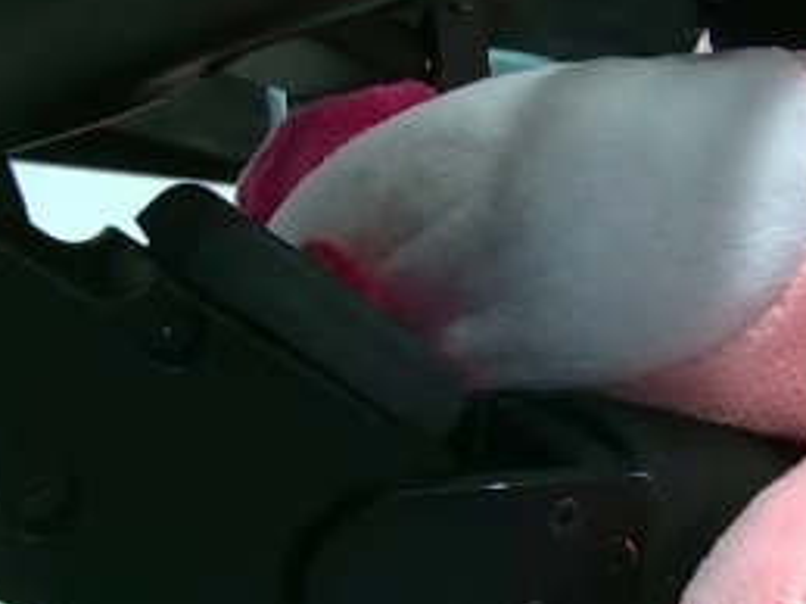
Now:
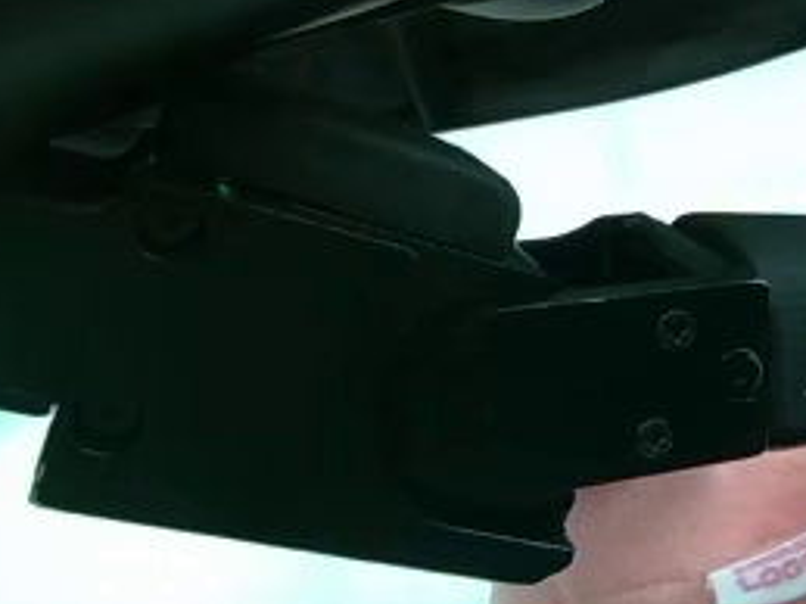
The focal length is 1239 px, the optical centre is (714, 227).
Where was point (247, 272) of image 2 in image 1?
on the gripper
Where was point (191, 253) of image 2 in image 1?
on the gripper
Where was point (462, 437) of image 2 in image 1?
on the gripper
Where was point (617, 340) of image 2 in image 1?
on the gripper
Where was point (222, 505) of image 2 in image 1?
on the gripper
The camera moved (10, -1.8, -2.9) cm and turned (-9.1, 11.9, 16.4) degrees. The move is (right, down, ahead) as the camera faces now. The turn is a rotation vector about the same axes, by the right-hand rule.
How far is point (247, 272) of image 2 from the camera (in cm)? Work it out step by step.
In image 1: it moves with the camera, so can't triangulate
Depth by eye ≈ 9.1 cm
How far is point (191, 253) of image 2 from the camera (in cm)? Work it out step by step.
In image 1: it moves with the camera, so can't triangulate
Depth by eye ≈ 8.9 cm
